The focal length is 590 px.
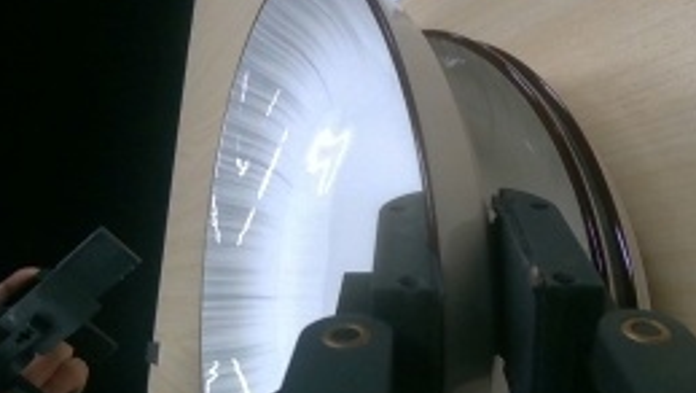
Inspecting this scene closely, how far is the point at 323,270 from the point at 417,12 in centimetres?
11.8

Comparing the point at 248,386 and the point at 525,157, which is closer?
the point at 525,157

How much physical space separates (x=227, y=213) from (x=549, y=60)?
13.8cm

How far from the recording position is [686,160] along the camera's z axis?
0.429 feet

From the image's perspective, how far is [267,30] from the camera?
0.663 feet

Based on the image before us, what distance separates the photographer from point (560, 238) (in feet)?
0.27

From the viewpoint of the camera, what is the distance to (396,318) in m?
0.07

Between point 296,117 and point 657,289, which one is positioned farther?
point 296,117

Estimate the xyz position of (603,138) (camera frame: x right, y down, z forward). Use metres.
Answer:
(0.070, -0.016, 0.153)

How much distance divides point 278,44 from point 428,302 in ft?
0.49

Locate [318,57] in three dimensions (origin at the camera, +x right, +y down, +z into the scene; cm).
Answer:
(-0.9, -4.6, 19.7)

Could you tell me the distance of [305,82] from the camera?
8.12 inches

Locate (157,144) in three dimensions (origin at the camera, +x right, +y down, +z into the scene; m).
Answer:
(-0.441, -0.123, 1.420)

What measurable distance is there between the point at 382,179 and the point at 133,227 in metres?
1.29

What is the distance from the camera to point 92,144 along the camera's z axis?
1.35 meters

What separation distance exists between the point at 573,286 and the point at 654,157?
0.09 m

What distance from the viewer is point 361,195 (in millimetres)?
200

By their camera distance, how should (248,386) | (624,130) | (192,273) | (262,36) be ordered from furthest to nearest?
(192,273), (248,386), (262,36), (624,130)

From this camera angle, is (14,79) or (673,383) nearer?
(673,383)

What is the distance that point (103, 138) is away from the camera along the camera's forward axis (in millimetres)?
1362

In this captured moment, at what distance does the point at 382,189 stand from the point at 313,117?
1.64 inches

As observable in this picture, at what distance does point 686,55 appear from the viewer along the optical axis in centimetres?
13.4

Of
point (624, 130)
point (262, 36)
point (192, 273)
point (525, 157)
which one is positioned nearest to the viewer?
point (525, 157)
